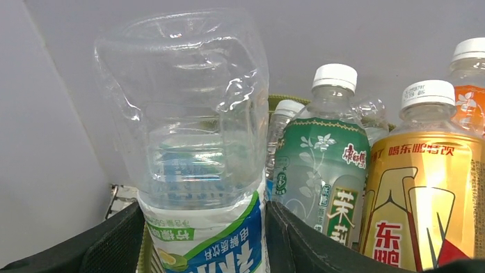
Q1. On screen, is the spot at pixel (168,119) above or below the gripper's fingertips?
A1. above

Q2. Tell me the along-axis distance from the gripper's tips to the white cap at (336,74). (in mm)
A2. 100

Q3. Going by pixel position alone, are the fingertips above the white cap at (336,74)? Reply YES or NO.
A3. NO

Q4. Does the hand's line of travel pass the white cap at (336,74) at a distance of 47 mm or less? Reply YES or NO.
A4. NO

